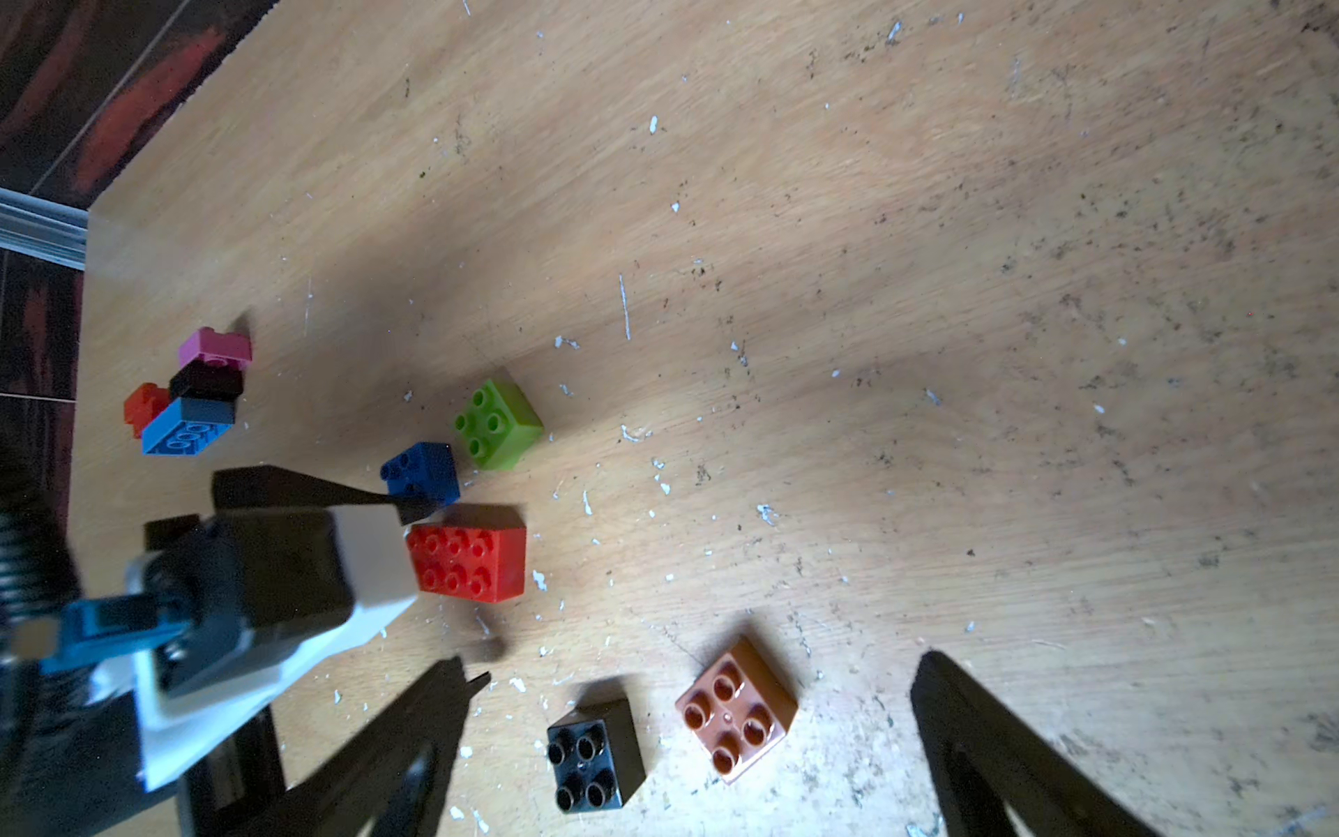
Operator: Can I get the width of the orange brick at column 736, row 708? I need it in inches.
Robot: The width across the orange brick at column 736, row 708 works out to 1.4 in.
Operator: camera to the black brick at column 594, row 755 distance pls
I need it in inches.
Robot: Measured from the camera, the black brick at column 594, row 755 is 7.4 in away.
